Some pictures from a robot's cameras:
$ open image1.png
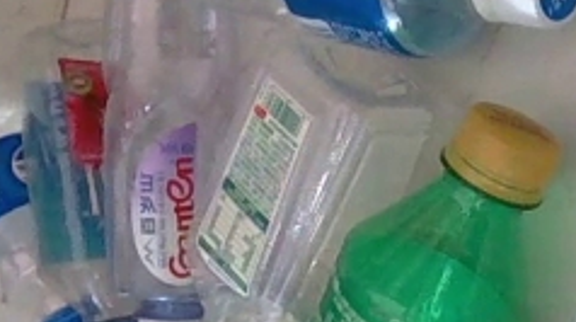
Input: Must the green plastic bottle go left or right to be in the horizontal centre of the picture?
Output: left
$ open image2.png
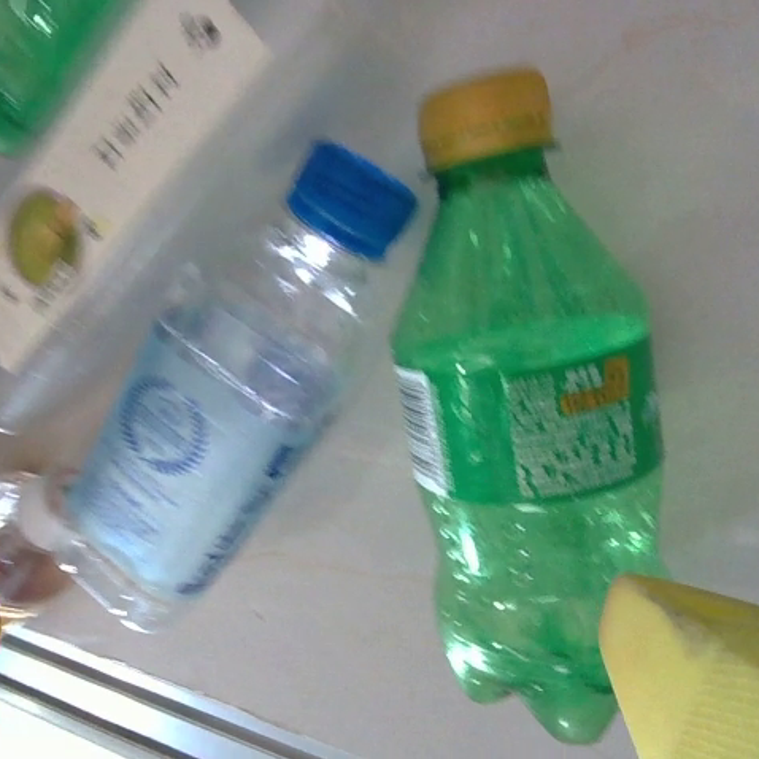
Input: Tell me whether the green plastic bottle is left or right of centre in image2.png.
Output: left
